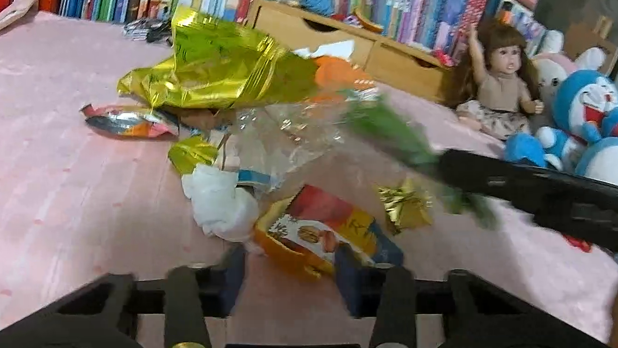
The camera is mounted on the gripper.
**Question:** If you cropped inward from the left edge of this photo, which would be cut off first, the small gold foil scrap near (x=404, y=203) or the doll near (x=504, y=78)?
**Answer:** the small gold foil scrap

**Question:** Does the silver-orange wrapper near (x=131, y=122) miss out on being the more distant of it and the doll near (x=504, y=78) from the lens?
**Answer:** yes

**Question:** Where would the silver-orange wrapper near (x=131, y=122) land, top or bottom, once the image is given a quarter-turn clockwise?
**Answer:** top

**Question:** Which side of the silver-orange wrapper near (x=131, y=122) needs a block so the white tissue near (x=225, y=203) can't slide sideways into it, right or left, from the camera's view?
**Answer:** right

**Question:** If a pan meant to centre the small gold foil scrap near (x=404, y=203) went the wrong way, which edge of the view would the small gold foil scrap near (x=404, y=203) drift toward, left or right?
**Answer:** right

